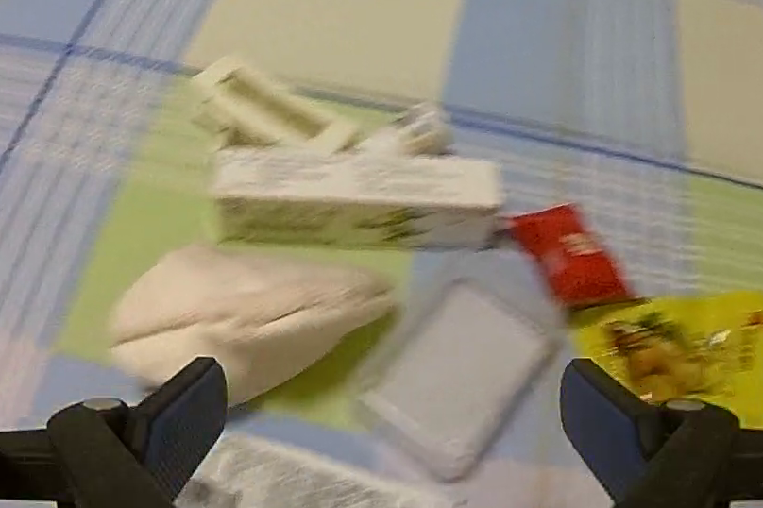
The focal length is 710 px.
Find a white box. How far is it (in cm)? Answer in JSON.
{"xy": [269, 192], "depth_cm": 29.8}
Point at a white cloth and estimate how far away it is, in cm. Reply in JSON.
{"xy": [263, 315], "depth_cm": 23.7}
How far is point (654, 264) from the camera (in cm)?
34.2
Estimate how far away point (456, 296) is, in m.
0.321
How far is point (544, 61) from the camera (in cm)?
41.0
